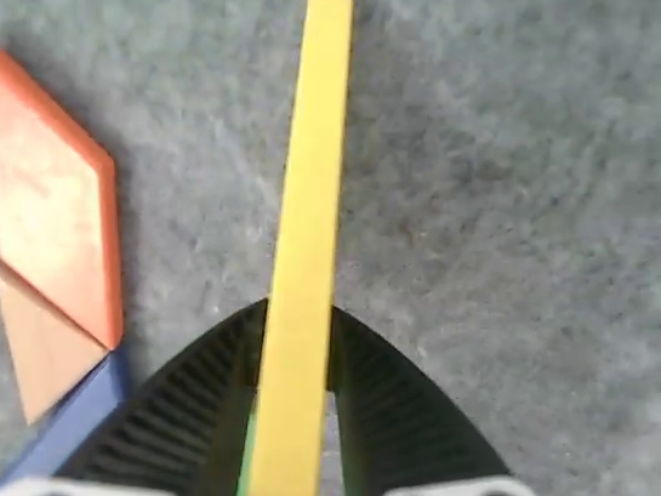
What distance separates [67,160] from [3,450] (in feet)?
0.301

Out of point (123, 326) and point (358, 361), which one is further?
point (123, 326)

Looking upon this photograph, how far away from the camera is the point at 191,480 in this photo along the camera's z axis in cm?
8.0

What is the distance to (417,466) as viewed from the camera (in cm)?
8.3

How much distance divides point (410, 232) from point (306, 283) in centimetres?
4.7

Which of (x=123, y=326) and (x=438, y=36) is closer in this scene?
(x=438, y=36)

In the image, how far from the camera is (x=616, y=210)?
0.438 ft

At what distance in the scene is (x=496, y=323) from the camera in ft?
0.475

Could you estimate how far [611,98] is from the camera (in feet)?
0.402

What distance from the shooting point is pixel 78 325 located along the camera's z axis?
0.449ft

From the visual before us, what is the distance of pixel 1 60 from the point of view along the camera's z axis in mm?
112

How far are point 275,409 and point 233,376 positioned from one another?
15 millimetres

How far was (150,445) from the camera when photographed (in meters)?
0.085

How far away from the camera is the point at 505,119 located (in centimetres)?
12.5

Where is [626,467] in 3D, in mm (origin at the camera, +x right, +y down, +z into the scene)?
(85, 63, 163)

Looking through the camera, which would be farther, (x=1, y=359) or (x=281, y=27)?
(x=1, y=359)

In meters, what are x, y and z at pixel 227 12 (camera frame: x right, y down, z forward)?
(-0.022, -0.049, 0.114)

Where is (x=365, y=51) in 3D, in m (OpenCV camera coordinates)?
(0.008, -0.042, 0.118)

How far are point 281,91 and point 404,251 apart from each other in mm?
48

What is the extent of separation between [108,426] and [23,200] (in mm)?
63

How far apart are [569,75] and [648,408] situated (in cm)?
9.5
